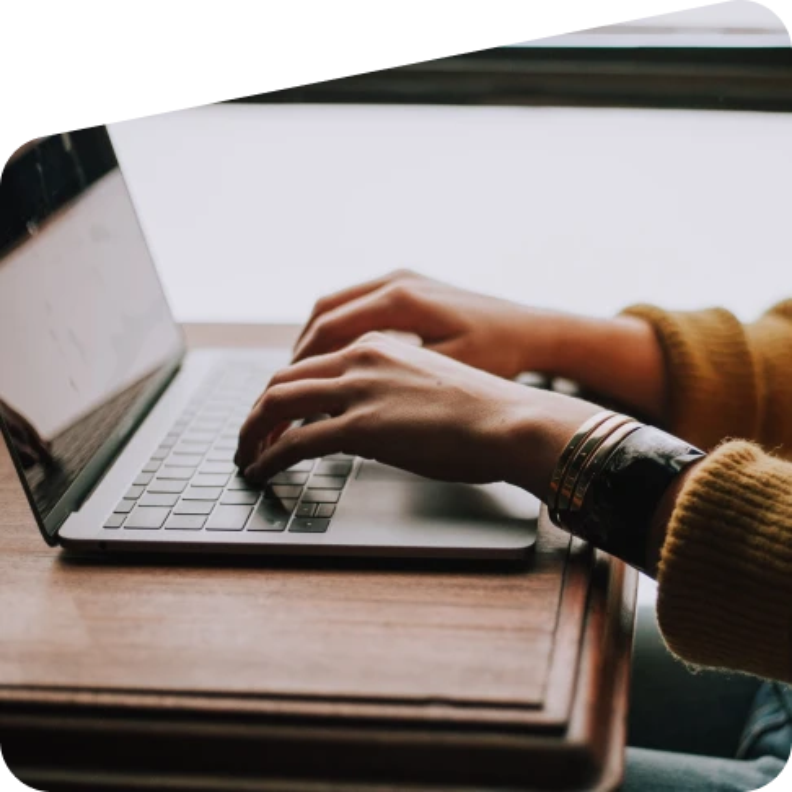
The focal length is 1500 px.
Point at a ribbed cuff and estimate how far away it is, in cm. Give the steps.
Location: (706, 374)
Edges: (680, 312), (734, 437)
Size in the image = sqrt((734 - 680)^2 + (437 - 312)^2) = 136 px
True size: about 7.6 cm
Distance from the camera = focal length * true size / size in the image = 1500 * 7.6 / 136 = 83.8 cm
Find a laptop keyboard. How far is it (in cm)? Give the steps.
Location: (215, 479)
Edges: (140, 473), (346, 476)
Size in the image = sqrt((346 - 140)^2 + (476 - 473)^2) = 206 px
True size: about 10.5 cm
Distance from the camera = focal length * true size / size in the image = 1500 * 10.5 / 206 = 76.5 cm
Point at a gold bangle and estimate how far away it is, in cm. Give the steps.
Location: (571, 453)
Edges: (548, 506), (603, 409)
Size in the image = sqrt((603 - 548)^2 + (506 - 409)^2) = 112 px
True size: about 5.3 cm
Distance from the camera = focal length * true size / size in the image = 1500 * 5.3 / 112 = 71.0 cm
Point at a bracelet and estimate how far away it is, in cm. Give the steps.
Location: (629, 492)
Edges: (597, 546), (667, 434)
Size in the image = sqrt((667 - 597)^2 + (546 - 434)^2) = 132 px
True size: about 6.2 cm
Distance from the camera = focal length * true size / size in the image = 1500 * 6.2 / 132 = 70.5 cm
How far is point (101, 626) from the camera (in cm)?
67.1
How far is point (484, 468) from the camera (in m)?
0.733
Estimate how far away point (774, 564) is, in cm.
66.5
